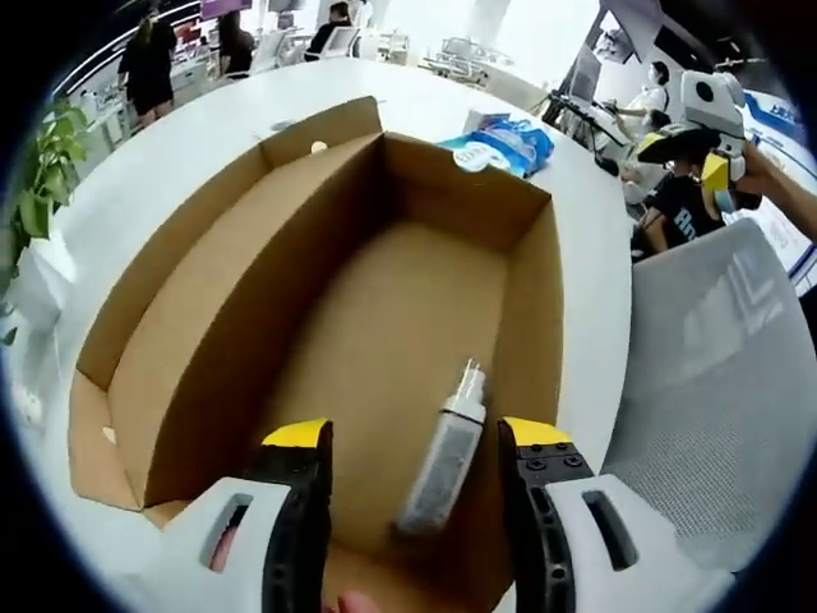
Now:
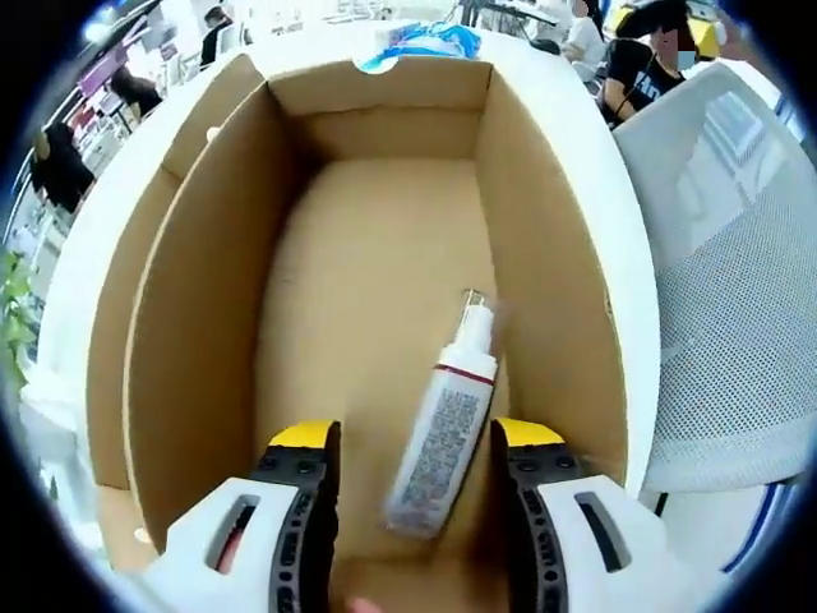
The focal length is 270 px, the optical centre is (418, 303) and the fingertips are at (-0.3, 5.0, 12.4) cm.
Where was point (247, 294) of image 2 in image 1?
[294, 306]
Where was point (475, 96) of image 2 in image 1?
[528, 213]
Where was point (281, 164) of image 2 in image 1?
[365, 204]
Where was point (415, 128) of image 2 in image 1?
[474, 218]
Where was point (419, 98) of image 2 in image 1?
[485, 198]
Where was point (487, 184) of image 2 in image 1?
[511, 283]
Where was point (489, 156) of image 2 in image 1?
[520, 263]
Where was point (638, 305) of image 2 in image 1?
[595, 421]
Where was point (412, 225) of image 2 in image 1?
[446, 293]
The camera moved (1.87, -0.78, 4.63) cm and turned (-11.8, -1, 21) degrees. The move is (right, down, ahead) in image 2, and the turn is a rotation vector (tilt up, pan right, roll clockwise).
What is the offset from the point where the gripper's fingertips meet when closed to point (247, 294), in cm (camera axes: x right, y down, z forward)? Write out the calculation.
Same point in image 1: (294, 306)
Lens distortion: too large to triangulate
Estimated depth ≈ 13.6 cm
Right of the camera ≈ -10.2 cm
Down from the camera ≈ -0.6 cm
From the fingertips = (right, down, depth) − fingertips = (-10.2, -0.6, 13.6) − (-0.3, 5.0, 12.4) = (-9.9, -5.6, 1.2) cm
If I closed now, would that point be between the fingertips? no
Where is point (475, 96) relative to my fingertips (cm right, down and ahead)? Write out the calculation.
Same point in image 1: (528, 213)
Lens distortion: too large to triangulate
Estimated depth ≈ 14.0 cm
Right of the camera ≈ 3.9 cm
Down from the camera ≈ -14.1 cm
From the fingertips = (right, down, depth) − fingertips = (3.9, -14.1, 14.0) − (-0.3, 5.0, 12.4) = (4.2, -19.1, 1.6) cm
If I closed now, would that point be between the fingertips? no
